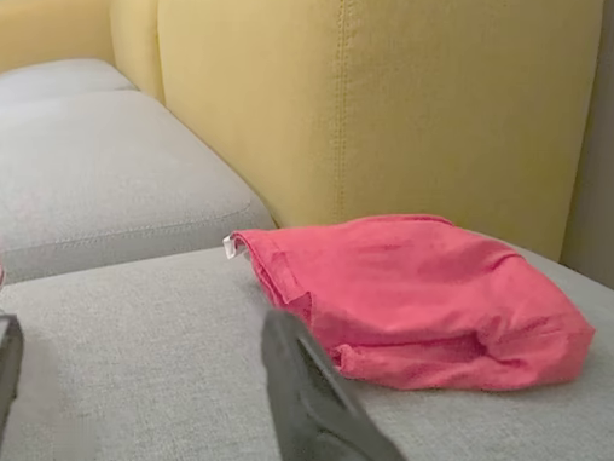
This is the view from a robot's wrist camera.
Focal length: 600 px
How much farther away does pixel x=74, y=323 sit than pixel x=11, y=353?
278 millimetres

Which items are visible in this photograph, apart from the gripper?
A sofa and a piece of fabric.

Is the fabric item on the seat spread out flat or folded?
The fabric item is loosely folded, with some creases.

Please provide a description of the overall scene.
A pinkish-red piece of fabric lies on the light grey seat of a sofa with a yellow upholstered back. Dark gripper fingers extend into the view from the lower edge and the left side. A section of grey wall is visible at the far right.

